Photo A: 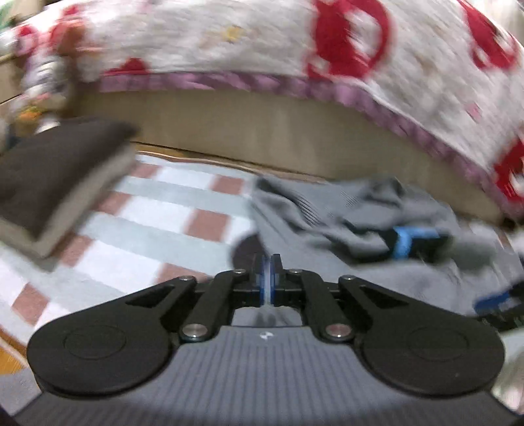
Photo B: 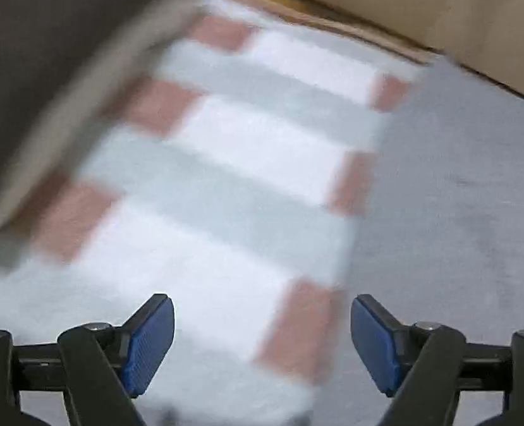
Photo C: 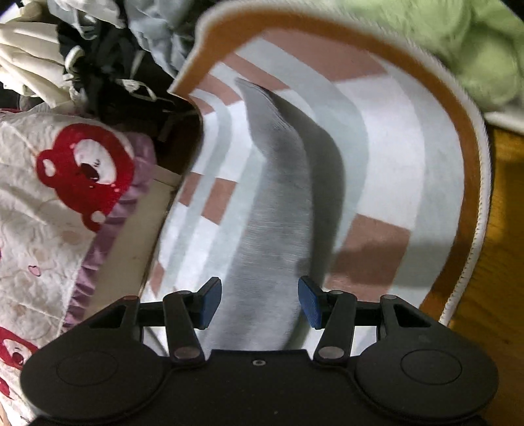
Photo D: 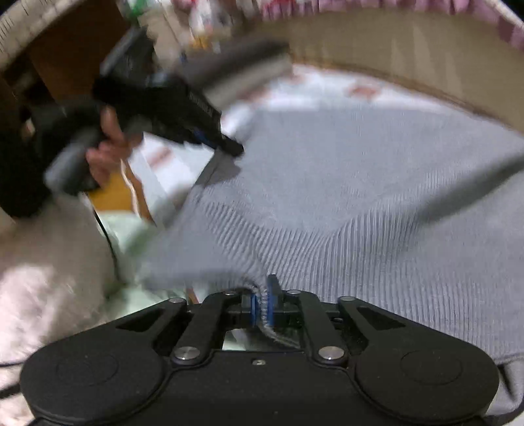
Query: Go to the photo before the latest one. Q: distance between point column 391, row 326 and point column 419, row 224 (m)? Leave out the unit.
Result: 0.089
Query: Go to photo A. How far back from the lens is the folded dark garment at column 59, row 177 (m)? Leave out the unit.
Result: 0.283
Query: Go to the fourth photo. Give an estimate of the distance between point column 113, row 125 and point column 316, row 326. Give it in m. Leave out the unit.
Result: 0.207
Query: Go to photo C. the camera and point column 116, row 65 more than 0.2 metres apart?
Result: yep
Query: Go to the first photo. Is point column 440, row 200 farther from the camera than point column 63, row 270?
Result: yep
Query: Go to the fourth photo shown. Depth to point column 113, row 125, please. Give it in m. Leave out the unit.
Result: 0.167
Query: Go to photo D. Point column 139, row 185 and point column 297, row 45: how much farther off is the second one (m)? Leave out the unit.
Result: 0.138
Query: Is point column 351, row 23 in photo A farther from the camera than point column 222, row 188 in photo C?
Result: yep
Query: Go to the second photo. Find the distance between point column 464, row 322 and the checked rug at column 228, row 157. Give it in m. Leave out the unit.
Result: 0.216
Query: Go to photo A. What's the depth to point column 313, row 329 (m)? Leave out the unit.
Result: 0.063
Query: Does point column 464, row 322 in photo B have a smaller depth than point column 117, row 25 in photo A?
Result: yep
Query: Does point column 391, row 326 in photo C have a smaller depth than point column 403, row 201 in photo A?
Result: yep
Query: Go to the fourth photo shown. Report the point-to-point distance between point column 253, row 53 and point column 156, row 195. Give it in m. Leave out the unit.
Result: 0.386
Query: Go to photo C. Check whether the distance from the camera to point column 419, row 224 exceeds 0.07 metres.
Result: yep
